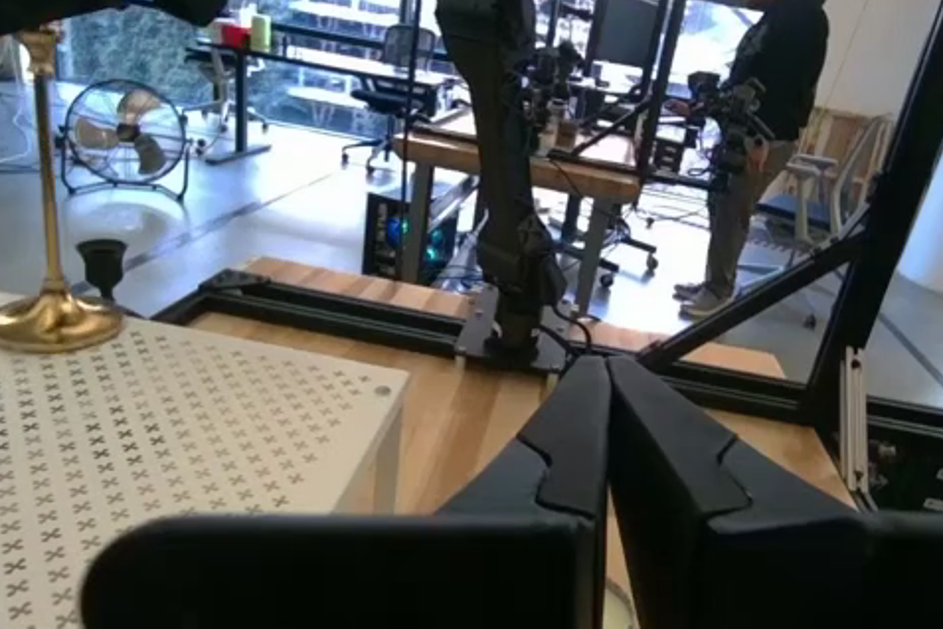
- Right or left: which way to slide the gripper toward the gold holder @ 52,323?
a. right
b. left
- b
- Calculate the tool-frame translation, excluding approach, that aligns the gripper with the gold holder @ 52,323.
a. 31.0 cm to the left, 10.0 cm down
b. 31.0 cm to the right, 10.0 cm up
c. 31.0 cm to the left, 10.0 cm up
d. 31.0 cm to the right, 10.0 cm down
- a
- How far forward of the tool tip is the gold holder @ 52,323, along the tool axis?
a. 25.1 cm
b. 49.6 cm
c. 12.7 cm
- a
